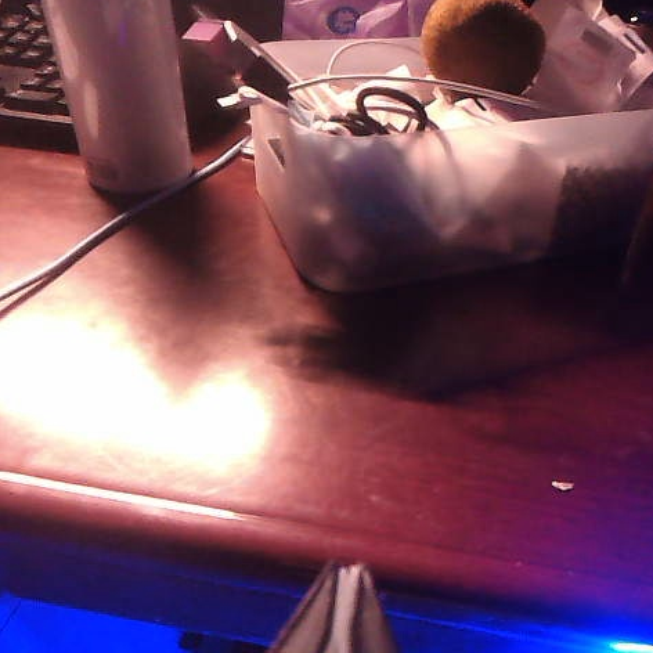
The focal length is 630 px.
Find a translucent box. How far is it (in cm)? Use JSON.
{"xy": [389, 209], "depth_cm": 30.4}
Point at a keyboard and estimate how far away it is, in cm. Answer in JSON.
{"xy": [7, 82], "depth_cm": 45.2}
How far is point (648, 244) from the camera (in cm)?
39.2
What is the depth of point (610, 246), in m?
0.384
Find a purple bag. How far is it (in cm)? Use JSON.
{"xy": [331, 13], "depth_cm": 52.4}
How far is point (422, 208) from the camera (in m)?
0.311
